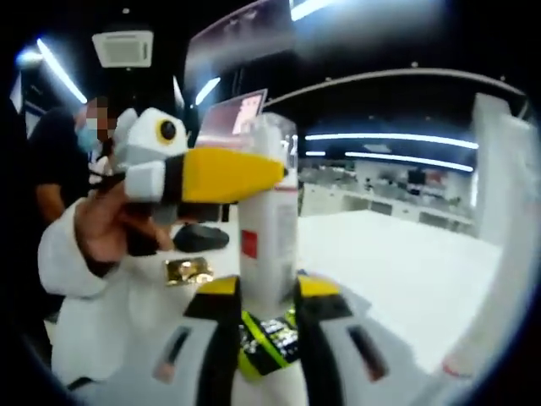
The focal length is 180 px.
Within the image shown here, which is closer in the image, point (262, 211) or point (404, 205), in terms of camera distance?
point (262, 211)

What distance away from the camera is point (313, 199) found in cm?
290.2

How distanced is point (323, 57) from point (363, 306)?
10.034ft

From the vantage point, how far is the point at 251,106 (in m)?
0.56

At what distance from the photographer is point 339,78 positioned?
7.766 ft

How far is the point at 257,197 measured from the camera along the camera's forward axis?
0.09 m

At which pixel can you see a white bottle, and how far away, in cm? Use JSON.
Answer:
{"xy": [270, 228], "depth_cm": 9.3}

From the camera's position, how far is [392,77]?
1.82 metres

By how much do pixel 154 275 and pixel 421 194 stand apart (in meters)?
5.28

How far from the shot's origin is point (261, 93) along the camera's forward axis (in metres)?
0.54

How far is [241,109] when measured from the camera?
1.926 feet

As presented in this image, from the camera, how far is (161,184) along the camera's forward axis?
0.09m

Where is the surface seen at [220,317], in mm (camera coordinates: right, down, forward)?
(-22, 52, 64)

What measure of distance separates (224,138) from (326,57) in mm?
2597

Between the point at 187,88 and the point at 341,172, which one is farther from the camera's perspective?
the point at 341,172

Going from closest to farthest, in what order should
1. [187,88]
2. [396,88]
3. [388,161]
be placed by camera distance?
[187,88] < [396,88] < [388,161]

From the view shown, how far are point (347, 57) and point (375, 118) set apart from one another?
2.09 m

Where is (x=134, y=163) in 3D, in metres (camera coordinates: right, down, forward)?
(-0.121, -0.033, 0.124)
